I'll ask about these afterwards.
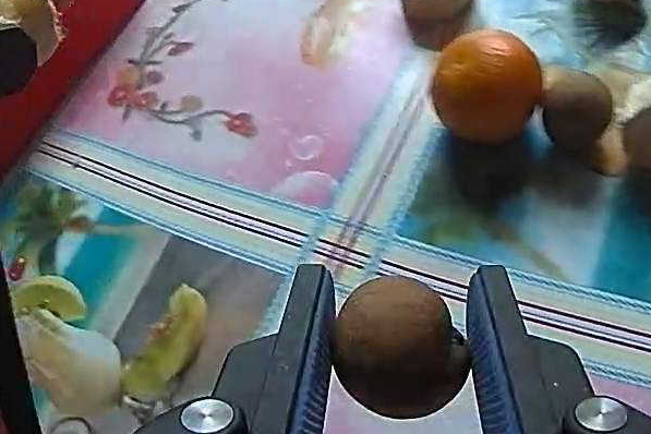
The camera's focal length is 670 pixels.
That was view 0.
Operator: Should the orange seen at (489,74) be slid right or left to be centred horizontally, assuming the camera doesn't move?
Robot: left
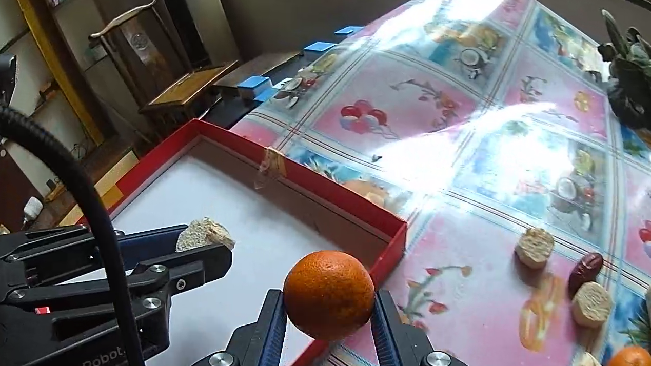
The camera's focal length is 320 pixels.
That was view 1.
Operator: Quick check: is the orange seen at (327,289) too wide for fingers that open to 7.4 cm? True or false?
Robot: false
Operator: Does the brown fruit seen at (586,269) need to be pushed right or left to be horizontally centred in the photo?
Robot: left
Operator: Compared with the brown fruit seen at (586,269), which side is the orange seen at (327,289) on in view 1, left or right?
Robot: left
